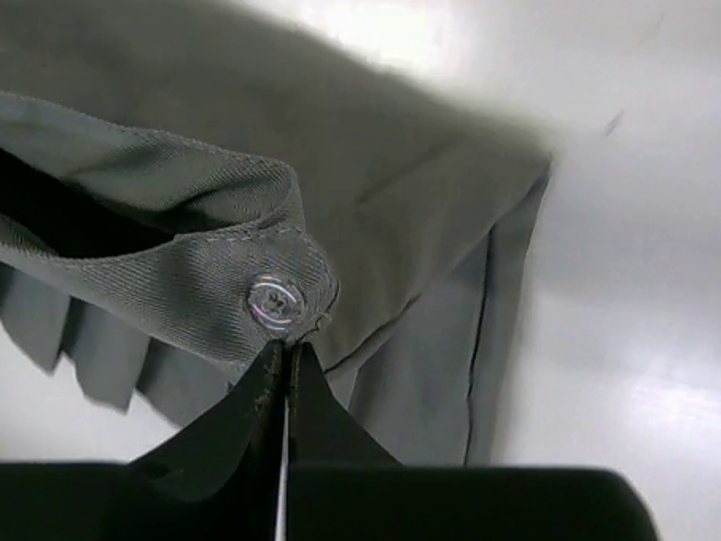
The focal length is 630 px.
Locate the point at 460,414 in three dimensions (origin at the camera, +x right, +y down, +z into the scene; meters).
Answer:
(0.047, 0.069, 0.301)

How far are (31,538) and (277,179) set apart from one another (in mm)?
131

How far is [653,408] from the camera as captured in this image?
0.947 ft

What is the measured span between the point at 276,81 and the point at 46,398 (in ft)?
0.922

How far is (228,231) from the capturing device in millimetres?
146

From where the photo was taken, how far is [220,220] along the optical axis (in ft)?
0.558

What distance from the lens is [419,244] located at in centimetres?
22.6

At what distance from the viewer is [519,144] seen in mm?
267

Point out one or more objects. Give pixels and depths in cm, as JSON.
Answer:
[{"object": "small round metal snap", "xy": [274, 301], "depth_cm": 14.6}]

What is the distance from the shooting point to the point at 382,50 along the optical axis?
0.271 m

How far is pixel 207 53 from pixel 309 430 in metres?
0.229

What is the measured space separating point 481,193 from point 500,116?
3.9 centimetres

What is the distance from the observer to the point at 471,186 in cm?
25.1

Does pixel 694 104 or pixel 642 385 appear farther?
pixel 642 385

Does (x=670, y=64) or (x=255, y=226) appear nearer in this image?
(x=255, y=226)

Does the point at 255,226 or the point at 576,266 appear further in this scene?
the point at 576,266

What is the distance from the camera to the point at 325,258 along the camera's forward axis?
14.4 centimetres

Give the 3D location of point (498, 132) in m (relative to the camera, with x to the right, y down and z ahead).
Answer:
(0.058, -0.058, 0.268)
